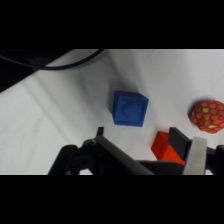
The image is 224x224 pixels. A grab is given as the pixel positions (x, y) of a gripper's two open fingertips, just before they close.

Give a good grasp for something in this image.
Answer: [[124, 126], [132, 86]]

